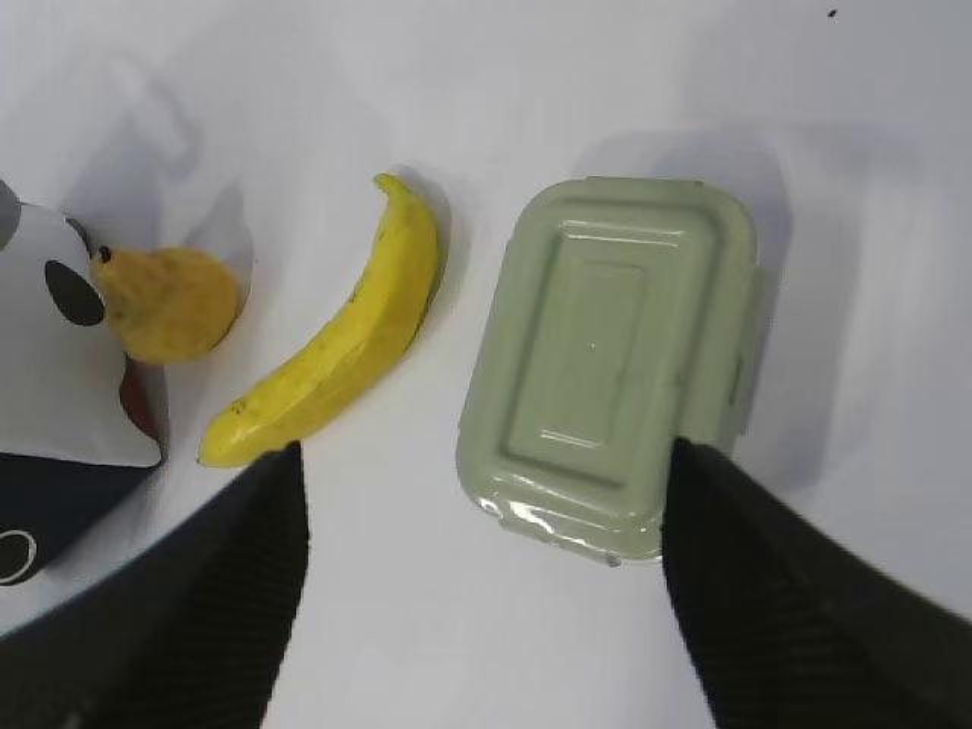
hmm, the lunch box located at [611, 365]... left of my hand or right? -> right
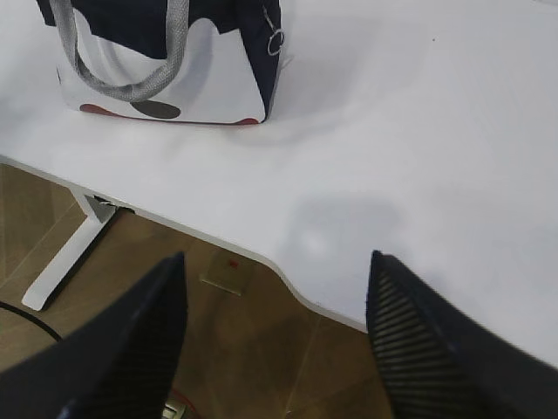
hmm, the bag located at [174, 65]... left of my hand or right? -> left
